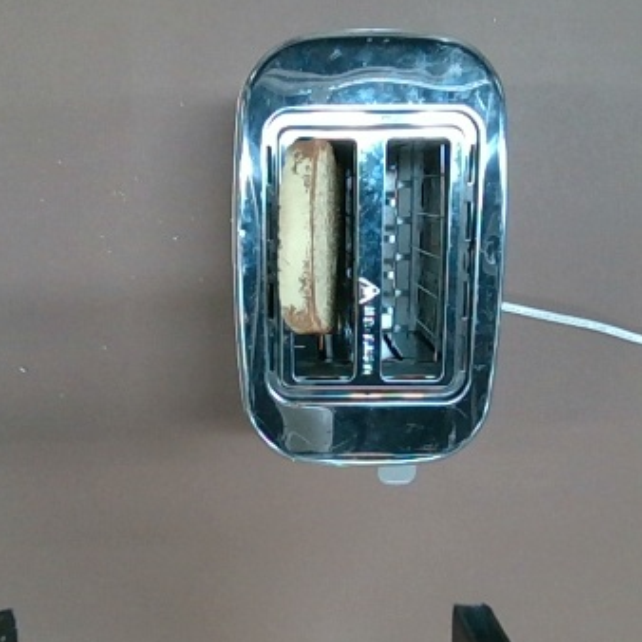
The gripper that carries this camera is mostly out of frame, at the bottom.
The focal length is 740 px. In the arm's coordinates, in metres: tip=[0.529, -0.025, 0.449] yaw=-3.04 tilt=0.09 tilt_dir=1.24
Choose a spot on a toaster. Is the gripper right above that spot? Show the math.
Toaster: pixel (371, 130)
Where the gripper would land: (280, 361)
Gap right in the image ~ 0.051 m
Gap up in the image ~ 0.130 m
Image right, in the arm's axes = (cos(yaw), sin(yaw)) = (cos(-3.04), sin(-3.04)) = (-0.995, -0.101)
Image up, in the arm's axes = (-sin(yaw), cos(yaw)) = (0.101, -0.995)
Move = gap right * image right + gap up * image up = 0.051 * (-0.995, -0.101) + 0.130 * (0.101, -0.995) = (-0.038, -0.135) m
Target = tip + move = (0.529, -0.025) + (-0.038, -0.135) = (0.491, -0.160) m
Length of the move = sqrt((-0.038)**2 + (-0.135)**2) = 0.140 m
Lined up (within 0.02 m)? 0.140 >= 0.02, so no
